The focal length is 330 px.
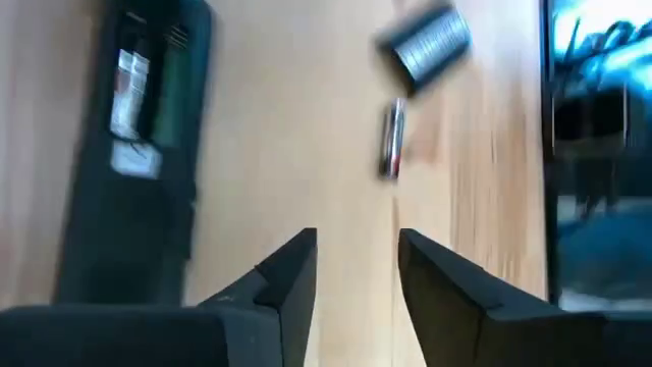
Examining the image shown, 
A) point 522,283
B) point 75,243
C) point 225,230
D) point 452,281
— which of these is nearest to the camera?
point 452,281

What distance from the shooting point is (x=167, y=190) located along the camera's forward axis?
0.406 feet

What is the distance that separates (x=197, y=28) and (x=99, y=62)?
0.039 metres

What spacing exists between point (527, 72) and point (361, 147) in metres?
0.149

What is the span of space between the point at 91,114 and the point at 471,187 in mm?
196

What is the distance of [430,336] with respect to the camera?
3.19 inches

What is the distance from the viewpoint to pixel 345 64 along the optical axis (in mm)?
174

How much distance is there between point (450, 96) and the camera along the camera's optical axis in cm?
20.2

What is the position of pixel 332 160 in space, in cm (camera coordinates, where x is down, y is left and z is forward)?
(-1.3, -0.2, 16.8)

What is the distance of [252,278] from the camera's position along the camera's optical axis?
0.070 meters

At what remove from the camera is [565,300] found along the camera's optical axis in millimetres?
228

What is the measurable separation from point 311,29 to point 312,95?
1.36 inches

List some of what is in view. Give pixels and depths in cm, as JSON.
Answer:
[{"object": "battery", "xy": [392, 140], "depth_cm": 18.4}]

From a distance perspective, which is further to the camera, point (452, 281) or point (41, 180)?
point (41, 180)

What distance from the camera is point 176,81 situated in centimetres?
12.9

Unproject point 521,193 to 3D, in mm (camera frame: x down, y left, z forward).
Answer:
(5, -131, 223)

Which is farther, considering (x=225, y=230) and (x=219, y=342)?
(x=225, y=230)

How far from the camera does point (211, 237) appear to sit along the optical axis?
0.143 m
